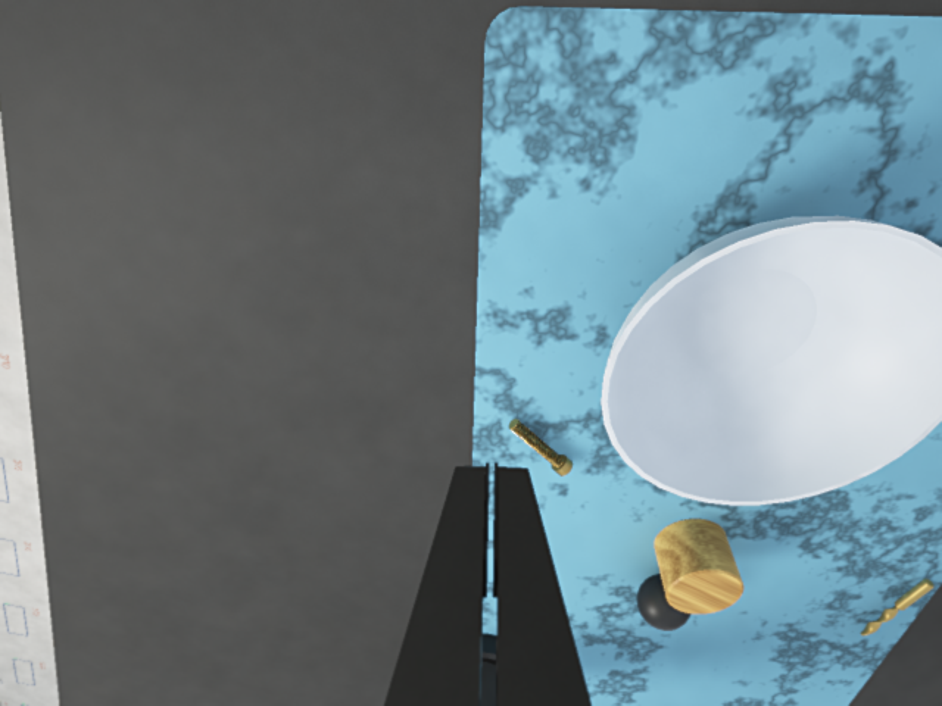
State whether the bolt appears left or right of the gripper. -> right
how far till the fingertips are even with the cylinder -> 0.181 metres
How far off is the bowl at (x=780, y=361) from the hand's fingertips? -> 0.299 metres
Is the point at (x=320, y=578) located at the right of the gripper, in this picture? -> nope
